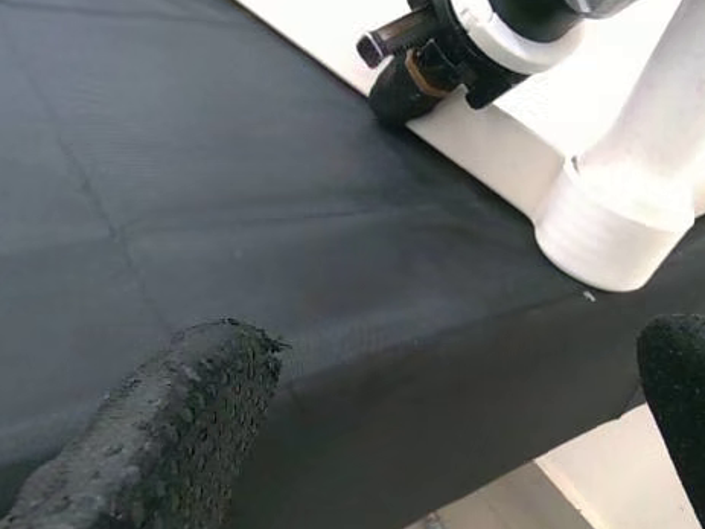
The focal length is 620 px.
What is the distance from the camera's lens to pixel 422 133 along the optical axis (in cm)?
30.1

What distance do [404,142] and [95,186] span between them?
5.76 inches

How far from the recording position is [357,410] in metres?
0.188

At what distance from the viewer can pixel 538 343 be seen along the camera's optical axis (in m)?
0.229

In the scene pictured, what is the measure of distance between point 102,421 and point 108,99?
23.1 cm

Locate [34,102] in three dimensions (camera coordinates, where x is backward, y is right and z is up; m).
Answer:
(-0.251, -0.121, 0.061)

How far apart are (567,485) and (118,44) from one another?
79.2 cm

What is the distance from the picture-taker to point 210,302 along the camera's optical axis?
7.48 inches

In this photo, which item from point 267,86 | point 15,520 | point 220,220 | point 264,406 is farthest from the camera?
point 267,86

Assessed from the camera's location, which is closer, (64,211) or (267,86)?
(64,211)

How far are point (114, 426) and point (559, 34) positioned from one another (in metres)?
0.212

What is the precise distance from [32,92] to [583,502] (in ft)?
2.718

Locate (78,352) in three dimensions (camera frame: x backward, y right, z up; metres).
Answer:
(-0.166, -0.071, -0.023)

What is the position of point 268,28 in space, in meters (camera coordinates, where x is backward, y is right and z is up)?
(-0.378, -0.049, 0.139)

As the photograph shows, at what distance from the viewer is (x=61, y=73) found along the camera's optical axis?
27.5cm

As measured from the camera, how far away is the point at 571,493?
0.838 metres

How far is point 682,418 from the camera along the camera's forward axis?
0.081m

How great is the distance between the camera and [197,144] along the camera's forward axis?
25.8cm

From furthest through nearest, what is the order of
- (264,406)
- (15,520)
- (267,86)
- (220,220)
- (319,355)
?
(267,86) → (220,220) → (319,355) → (264,406) → (15,520)

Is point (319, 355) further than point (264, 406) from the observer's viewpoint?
Yes

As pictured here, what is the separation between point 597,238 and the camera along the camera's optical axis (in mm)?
234

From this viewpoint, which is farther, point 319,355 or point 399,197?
point 399,197

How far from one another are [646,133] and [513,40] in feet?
0.196
